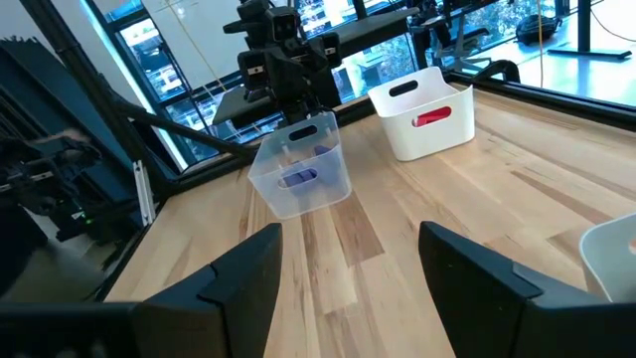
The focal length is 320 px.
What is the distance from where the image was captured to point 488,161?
42.7 cm

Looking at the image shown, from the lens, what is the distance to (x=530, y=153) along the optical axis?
0.408 meters

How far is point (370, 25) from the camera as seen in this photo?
46.29 inches

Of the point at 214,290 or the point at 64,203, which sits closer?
the point at 214,290

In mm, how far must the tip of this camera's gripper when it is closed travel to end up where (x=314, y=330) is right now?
222

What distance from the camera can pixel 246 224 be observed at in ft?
1.686

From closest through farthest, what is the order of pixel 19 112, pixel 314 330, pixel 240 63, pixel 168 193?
1. pixel 314 330
2. pixel 240 63
3. pixel 168 193
4. pixel 19 112

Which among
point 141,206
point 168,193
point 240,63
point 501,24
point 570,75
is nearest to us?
point 240,63

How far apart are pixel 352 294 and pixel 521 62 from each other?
3.647m

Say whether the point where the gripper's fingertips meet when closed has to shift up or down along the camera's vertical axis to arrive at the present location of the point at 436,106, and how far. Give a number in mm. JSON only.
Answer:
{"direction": "up", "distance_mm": 122}

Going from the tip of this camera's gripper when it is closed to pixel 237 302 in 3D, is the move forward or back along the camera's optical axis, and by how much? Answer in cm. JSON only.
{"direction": "back", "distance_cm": 4.3}

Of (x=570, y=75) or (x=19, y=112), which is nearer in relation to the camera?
(x=19, y=112)

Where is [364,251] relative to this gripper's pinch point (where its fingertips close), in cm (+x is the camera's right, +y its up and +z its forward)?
(3.4, -6.1, 25.5)

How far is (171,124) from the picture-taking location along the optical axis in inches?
27.76

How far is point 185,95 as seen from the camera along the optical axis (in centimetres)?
327.9

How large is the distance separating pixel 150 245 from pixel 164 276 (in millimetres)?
139

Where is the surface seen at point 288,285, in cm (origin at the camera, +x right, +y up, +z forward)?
(-4.0, -11.7, 35.8)

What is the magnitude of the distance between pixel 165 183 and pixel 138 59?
118.68 inches

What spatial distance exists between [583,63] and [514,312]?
350.9 cm

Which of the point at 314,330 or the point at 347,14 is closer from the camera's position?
the point at 314,330

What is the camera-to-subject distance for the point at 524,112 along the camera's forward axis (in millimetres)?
502

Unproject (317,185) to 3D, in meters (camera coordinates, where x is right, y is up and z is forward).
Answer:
(-0.010, -0.007, 0.458)

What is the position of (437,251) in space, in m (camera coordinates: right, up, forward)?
(0.032, -0.020, 0.091)

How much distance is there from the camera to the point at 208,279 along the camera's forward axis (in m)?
0.067

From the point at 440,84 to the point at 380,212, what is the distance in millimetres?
320

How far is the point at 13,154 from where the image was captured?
67.4 centimetres
